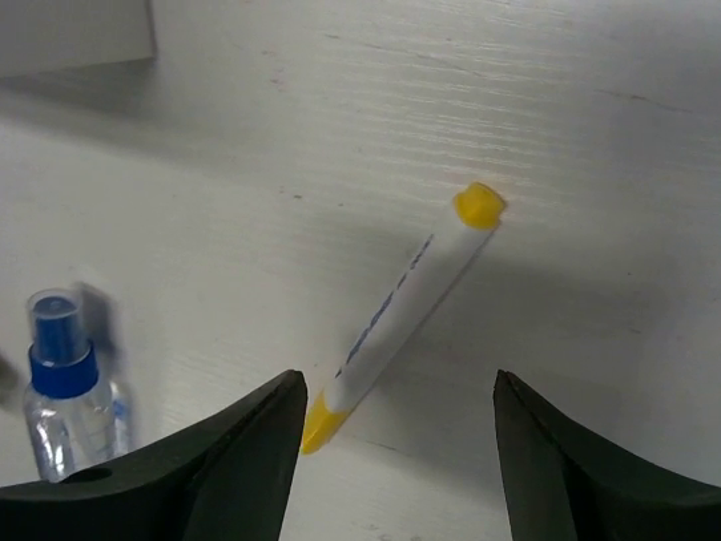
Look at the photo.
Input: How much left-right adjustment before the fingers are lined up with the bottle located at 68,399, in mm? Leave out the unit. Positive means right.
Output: -134
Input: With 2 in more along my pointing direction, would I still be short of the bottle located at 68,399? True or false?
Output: false
